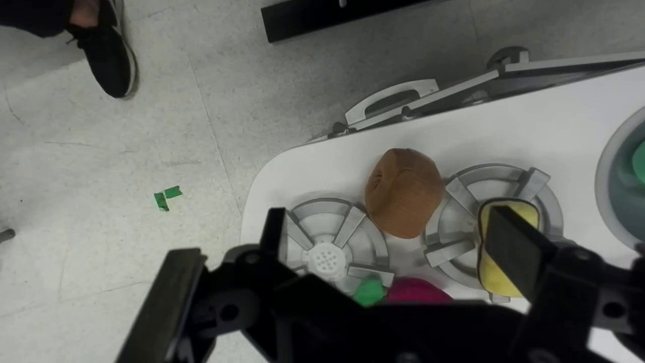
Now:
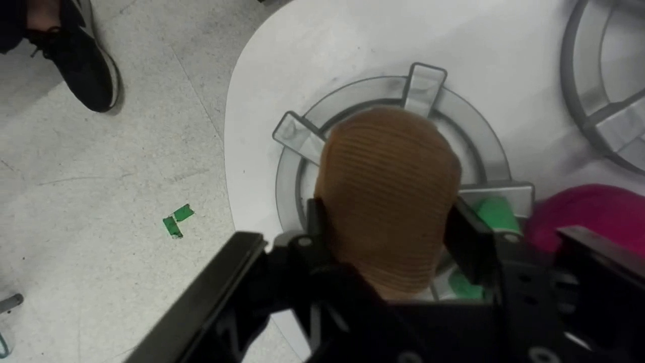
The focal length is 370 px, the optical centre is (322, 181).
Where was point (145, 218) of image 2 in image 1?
[139, 189]
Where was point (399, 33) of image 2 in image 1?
[351, 180]
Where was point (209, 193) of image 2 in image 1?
[198, 181]
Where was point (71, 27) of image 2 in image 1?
[105, 27]
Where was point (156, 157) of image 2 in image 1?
[158, 142]
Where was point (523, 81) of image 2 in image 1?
hidden
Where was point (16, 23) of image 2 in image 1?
[62, 15]
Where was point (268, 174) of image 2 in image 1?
hidden
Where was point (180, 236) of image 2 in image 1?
[167, 209]
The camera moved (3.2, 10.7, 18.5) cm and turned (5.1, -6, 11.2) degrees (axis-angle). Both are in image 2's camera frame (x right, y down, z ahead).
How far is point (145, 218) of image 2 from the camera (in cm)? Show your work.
In image 1: (139, 189)
Lens distortion: small
With the camera's turn undone = (139, 189) rotated by (-5.1, 6, -11.2) degrees = (191, 251)
Parallax in x = 191 − 145 = 46 px
Pixels from centre = 191 − 322 = -131 px
Depth = (focal length × move right − pixels from centre × move ahead) / parallax = (370 × 3.2 − (-131) × 18.5) / 46 = (1184 − (-2423.5)) / 46 = 3607.5 / 46 = 78.4 cm
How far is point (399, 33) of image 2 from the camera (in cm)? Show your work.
In image 1: (351, 180)
Lens distortion: small
With the camera's turn undone = (351, 180) rotated by (-5.1, 6, -11.2) degrees = (393, 203)
Parallax in y = 203 − 33 = 170 px
Pixels from centre = 203 − 181 = 22 px
Depth = (focal length × move down − pixels from centre × move ahead) / parallax = (370 × 10.7 − 22 × 18.5) / 170 = (3959 − 407) / 170 = 3552 / 170 = 20.9 cm
